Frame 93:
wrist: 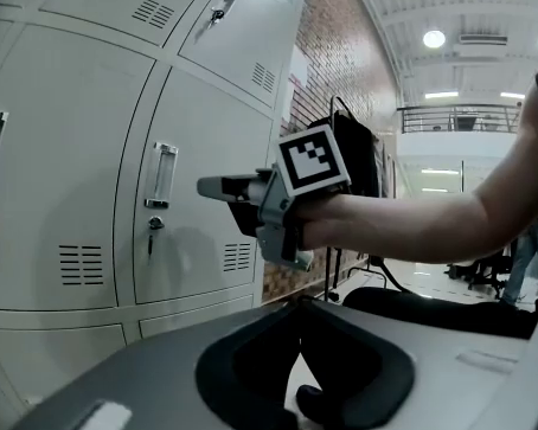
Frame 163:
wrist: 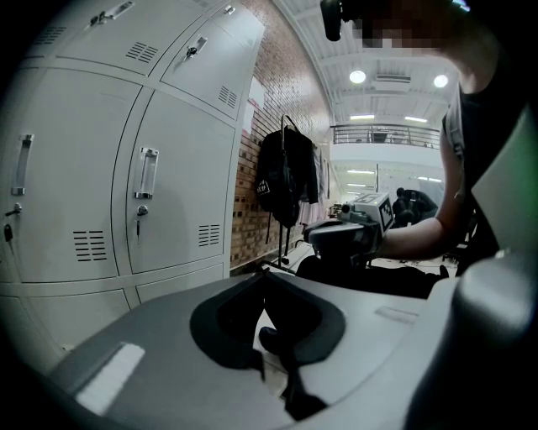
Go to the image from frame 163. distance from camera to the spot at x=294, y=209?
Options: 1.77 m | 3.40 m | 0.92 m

0.92 m

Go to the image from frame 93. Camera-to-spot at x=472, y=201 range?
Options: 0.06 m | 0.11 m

0.11 m

